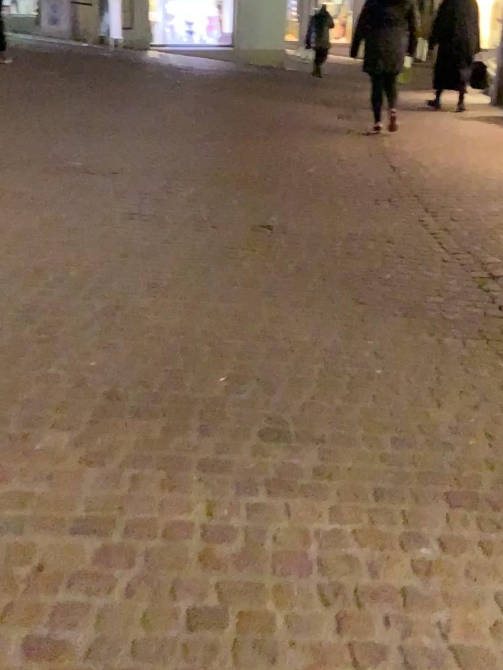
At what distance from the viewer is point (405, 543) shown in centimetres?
243

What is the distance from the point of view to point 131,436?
113 inches

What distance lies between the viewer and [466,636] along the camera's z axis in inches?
82.9

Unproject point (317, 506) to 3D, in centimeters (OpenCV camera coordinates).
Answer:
(17, 44, 256)

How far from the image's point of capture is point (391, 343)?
3.77m

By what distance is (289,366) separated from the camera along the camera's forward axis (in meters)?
3.45

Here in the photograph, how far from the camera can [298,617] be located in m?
2.12

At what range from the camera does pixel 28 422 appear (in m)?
2.89

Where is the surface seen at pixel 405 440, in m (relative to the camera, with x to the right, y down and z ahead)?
(0.46, 0.31, 2.98)

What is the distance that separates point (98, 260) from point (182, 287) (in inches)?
18.2

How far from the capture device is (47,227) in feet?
15.4

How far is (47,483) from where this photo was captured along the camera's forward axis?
8.42 feet

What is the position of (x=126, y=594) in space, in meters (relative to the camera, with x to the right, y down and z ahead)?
(-0.27, 0.55, 2.15)
